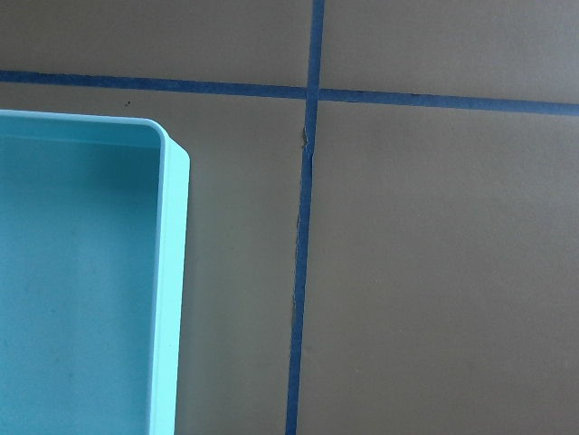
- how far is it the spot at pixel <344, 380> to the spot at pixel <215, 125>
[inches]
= 10.1
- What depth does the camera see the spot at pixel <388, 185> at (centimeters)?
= 37.1
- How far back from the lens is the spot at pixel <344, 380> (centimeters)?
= 38.2
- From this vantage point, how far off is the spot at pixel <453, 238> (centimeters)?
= 37.4
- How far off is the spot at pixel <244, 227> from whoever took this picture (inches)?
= 14.7
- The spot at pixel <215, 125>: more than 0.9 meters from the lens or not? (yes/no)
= No.
